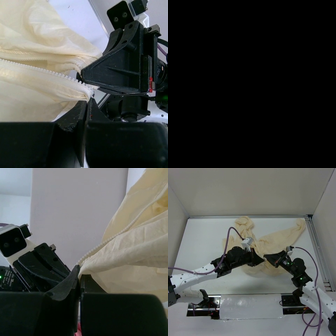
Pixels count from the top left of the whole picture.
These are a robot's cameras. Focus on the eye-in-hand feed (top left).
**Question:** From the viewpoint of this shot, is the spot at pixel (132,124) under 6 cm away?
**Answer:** Yes

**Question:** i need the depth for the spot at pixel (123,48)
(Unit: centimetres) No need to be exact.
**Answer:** 17 cm

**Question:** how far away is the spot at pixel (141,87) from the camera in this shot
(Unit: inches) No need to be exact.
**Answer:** 7 in

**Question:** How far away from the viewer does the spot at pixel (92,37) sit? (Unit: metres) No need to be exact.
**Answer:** 0.53 m

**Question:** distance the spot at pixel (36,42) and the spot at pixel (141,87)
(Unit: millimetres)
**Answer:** 240 mm

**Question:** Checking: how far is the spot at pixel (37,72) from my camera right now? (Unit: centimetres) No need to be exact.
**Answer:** 16 cm

